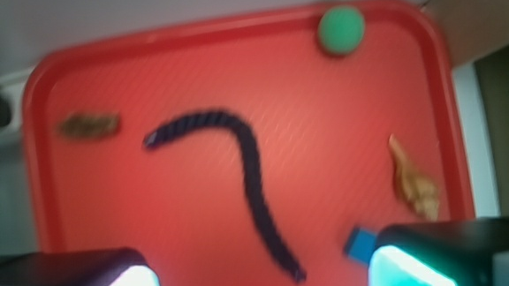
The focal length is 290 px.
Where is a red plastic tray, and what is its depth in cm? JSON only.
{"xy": [116, 64], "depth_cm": 26.7}
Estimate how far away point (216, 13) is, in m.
0.26
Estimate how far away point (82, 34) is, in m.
0.25
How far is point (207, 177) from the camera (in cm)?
26.7
